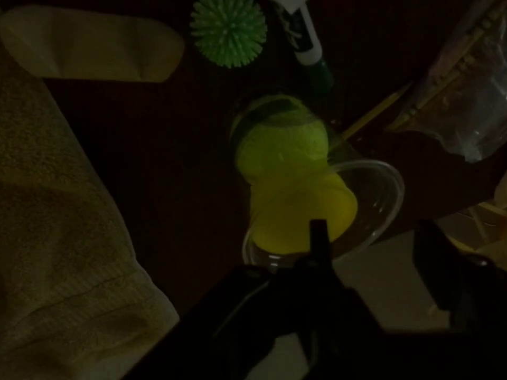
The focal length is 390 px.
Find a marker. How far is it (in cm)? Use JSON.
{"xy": [304, 39], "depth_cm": 22.2}
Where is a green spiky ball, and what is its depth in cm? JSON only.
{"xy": [228, 33], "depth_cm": 19.6}
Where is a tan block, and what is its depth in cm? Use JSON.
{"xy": [92, 45], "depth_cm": 18.1}
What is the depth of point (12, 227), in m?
0.241
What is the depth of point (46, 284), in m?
0.289
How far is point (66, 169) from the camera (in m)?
0.224
